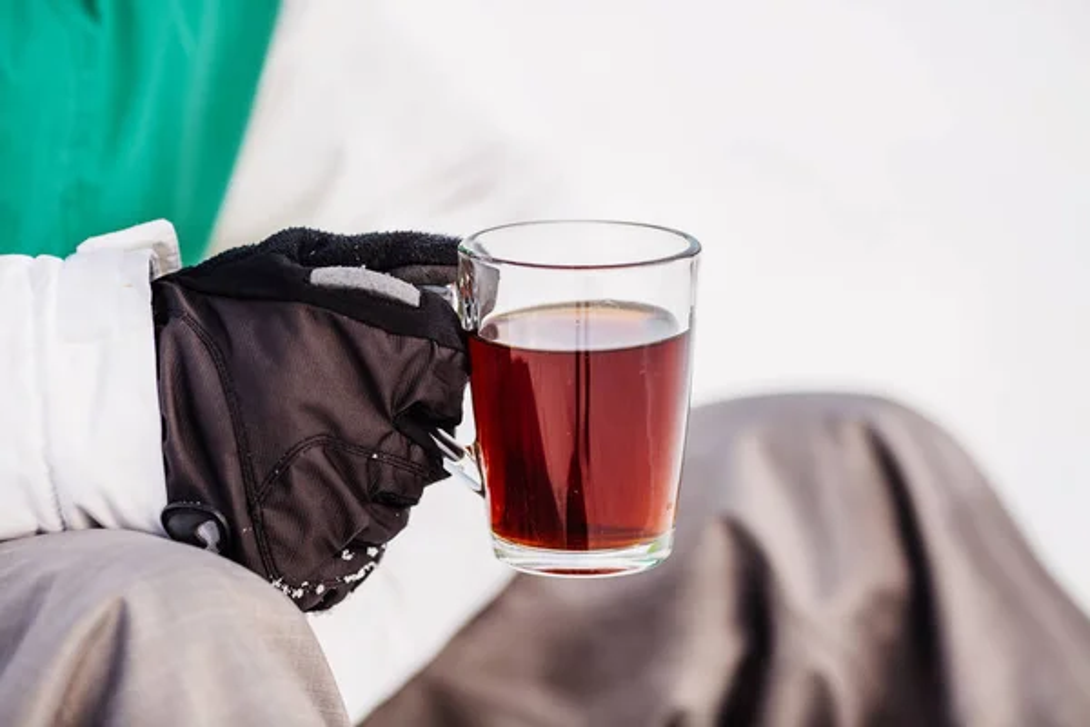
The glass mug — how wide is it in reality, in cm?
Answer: 6.7
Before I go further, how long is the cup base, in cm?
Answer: 5.4
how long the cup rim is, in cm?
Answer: 7.7
